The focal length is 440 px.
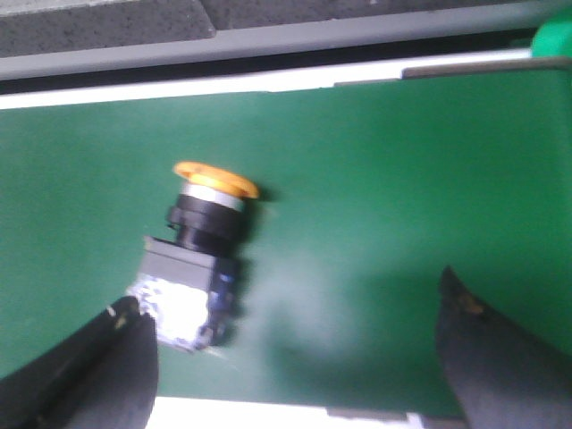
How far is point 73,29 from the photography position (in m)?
0.251

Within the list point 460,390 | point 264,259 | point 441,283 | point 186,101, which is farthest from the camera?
point 186,101

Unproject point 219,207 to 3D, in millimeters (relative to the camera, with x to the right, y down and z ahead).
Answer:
(-28, 2, 191)

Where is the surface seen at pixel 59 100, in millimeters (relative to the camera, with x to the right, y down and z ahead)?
(-150, -69, 297)

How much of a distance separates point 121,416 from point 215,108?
0.534 ft

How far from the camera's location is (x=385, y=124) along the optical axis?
212mm

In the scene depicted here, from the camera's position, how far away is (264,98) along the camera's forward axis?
0.742ft

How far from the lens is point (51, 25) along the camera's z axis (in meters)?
0.248

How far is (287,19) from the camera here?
0.793 feet

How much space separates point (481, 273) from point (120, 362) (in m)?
0.150

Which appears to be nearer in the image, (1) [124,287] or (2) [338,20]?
(1) [124,287]

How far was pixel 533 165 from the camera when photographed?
0.640 feet

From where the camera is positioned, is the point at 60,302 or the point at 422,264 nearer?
the point at 422,264

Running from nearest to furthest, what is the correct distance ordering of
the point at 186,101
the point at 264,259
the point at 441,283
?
the point at 441,283 → the point at 264,259 → the point at 186,101

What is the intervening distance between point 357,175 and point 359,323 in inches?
2.64

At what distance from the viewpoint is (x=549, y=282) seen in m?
0.183

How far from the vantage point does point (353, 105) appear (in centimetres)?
21.7

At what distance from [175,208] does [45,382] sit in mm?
122

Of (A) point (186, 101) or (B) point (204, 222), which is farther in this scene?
(A) point (186, 101)

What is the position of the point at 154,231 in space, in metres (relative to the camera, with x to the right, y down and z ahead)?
(-0.064, 0.013, 0.219)

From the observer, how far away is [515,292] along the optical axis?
0.603ft

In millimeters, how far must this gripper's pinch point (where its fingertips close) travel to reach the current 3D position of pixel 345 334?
82

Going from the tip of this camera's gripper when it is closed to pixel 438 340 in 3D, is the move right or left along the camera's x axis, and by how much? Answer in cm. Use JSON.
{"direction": "right", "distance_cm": 3.7}

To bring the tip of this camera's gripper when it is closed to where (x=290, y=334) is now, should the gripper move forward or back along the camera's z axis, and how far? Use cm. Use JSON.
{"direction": "forward", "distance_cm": 7.9}

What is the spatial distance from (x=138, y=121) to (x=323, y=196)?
0.355ft

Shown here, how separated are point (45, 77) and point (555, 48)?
0.318 m

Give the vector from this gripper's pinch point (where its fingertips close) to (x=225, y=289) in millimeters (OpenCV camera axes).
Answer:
(-28, 6, 78)
